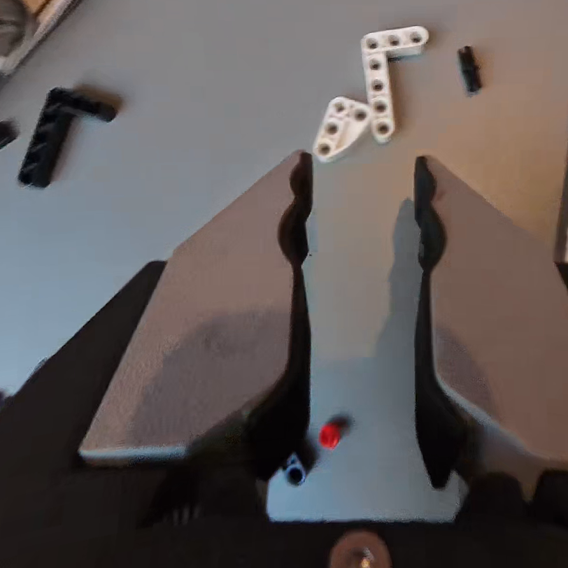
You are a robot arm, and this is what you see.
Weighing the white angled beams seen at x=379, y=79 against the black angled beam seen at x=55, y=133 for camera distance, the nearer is the white angled beams.
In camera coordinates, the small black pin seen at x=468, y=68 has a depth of 6.6 inches.
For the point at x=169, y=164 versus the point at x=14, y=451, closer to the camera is the point at x=14, y=451.
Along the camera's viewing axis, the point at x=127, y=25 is 8.0 inches out.
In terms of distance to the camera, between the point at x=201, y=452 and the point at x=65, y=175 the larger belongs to the point at x=65, y=175.
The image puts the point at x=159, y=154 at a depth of 7.9 inches.
